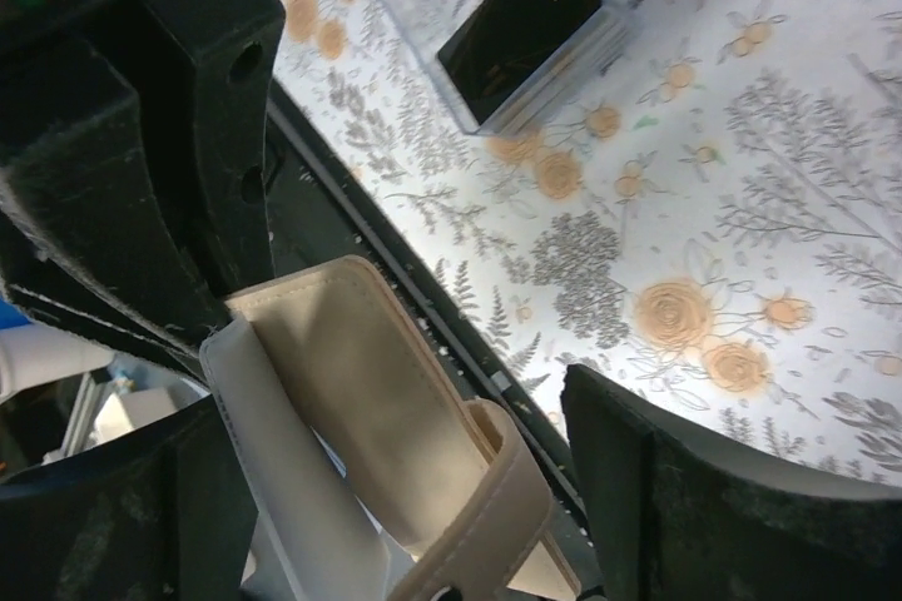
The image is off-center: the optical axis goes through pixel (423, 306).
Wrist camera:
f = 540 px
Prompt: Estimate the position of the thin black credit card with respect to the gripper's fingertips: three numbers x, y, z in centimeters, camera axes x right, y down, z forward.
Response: (4.7, -16.0, 13.0)

